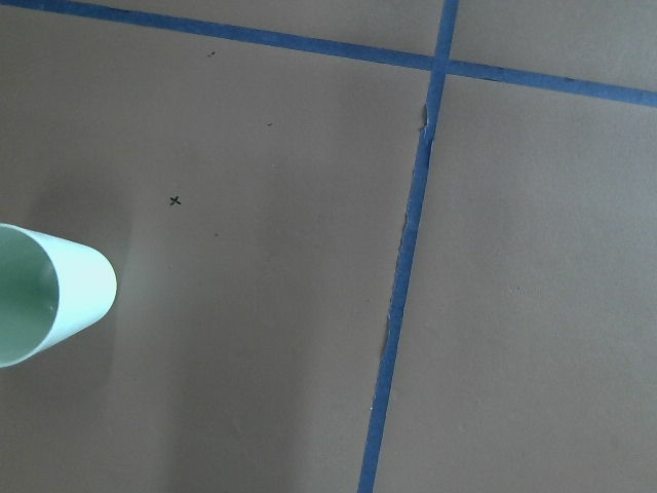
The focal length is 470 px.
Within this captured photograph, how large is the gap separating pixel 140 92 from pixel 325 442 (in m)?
0.28

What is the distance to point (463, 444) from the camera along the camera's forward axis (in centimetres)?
32.3

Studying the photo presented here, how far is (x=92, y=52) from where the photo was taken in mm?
336

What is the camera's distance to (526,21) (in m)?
0.33

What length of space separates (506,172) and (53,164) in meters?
0.32

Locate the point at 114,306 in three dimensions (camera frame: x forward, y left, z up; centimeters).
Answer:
(33.2, 15.1, -4.3)

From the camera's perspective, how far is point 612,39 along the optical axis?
1.070ft

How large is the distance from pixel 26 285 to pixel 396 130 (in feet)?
0.89

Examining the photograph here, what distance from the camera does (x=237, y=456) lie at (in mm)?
327

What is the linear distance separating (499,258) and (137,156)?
26.2 centimetres

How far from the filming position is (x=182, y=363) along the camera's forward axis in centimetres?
33.0

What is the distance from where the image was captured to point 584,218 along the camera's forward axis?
0.32 m

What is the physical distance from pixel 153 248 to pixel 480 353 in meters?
0.24

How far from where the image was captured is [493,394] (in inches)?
12.73

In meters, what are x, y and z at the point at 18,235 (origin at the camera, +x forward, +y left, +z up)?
(0.267, 0.175, 0.005)

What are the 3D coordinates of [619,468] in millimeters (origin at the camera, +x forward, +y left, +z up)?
(320, -196, -152)

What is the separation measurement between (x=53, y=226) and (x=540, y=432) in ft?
1.20

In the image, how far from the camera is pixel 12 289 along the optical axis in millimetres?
309
